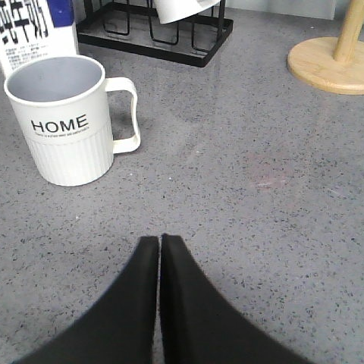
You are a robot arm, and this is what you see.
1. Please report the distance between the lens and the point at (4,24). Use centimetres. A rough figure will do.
Around 34 centimetres.
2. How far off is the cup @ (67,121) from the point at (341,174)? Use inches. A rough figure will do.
Just about 10 inches.
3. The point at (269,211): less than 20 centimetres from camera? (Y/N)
N.
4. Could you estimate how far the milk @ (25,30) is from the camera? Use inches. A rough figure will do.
Looks like 14 inches.
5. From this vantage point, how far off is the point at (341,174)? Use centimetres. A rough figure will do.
Close to 37 centimetres.
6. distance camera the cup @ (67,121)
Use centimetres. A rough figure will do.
That's 29 centimetres.
